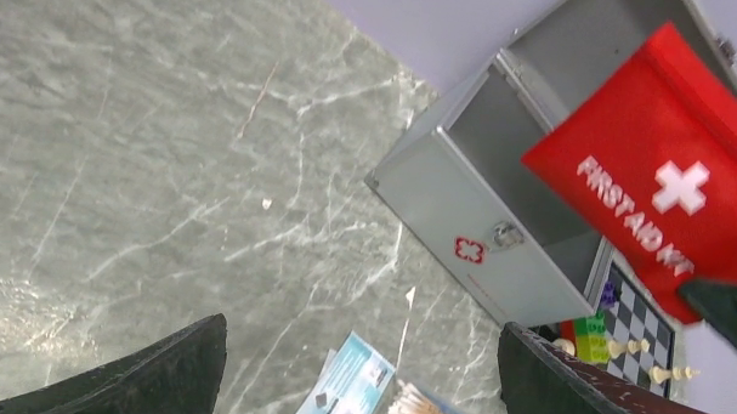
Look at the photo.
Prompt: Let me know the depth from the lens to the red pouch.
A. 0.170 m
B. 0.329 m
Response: B

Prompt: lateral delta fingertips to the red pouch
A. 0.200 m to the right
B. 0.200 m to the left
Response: A

